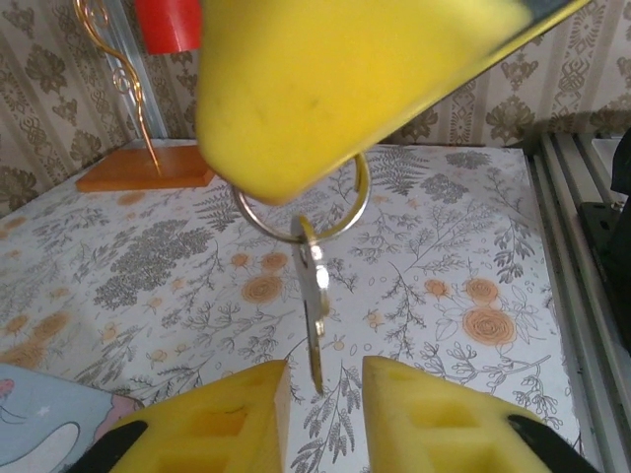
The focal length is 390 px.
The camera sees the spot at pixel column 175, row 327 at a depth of 341 mm.
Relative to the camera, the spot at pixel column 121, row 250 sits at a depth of 451 mm.
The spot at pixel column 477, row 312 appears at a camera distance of 318 mm.
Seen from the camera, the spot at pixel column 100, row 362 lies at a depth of 319 mm.
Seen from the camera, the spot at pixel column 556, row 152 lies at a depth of 526 mm.
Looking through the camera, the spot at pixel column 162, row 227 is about 483 mm away.
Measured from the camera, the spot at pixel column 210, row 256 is 421 mm away.
